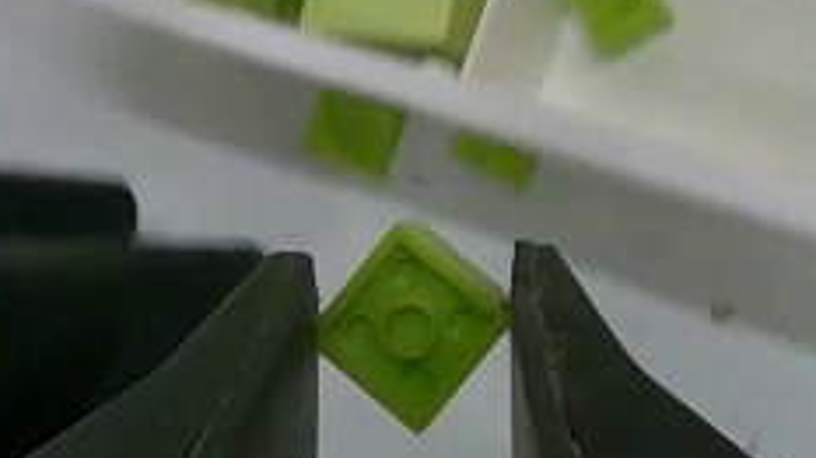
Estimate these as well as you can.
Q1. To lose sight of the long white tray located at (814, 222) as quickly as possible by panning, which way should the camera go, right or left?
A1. left

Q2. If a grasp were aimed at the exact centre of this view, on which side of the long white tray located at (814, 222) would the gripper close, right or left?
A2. left

